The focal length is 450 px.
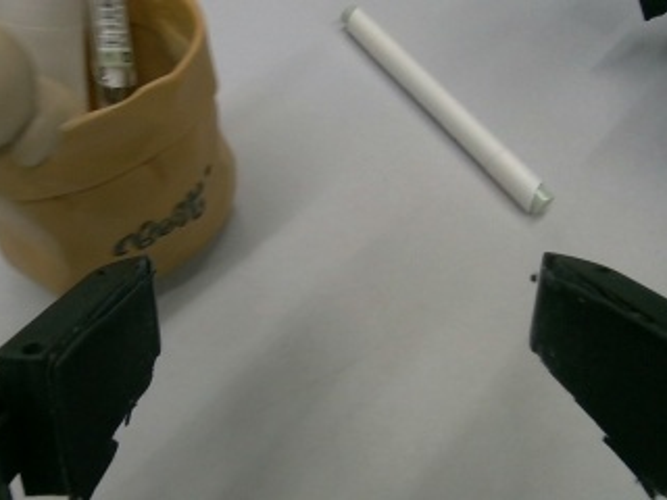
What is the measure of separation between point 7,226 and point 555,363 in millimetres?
141

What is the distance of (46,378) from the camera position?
5.8 centimetres

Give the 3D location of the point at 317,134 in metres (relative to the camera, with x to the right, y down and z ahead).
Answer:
(-0.008, -0.053, 0.209)

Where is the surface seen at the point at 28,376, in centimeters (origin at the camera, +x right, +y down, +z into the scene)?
(-4.1, 1.7, 5.8)

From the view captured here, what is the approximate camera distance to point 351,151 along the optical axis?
20.5cm

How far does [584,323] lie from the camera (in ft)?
0.266

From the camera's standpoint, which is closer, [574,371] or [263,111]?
[574,371]

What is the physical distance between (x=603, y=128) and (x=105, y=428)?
24.3cm

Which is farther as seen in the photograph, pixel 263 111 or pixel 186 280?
pixel 263 111

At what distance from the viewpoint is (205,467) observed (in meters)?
0.135

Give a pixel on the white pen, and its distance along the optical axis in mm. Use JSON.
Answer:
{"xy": [445, 109], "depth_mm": 210}

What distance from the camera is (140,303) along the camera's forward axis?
0.270ft

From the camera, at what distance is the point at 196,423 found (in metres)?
0.141

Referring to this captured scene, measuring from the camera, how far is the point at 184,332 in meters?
0.155

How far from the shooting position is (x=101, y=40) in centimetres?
12.7

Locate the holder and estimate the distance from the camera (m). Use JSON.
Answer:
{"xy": [115, 176], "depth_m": 0.112}

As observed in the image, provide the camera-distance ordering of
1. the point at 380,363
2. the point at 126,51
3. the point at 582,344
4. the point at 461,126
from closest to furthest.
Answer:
the point at 582,344 < the point at 126,51 < the point at 380,363 < the point at 461,126

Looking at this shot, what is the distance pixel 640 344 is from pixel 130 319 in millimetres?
83

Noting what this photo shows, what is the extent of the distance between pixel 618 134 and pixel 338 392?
0.183 metres
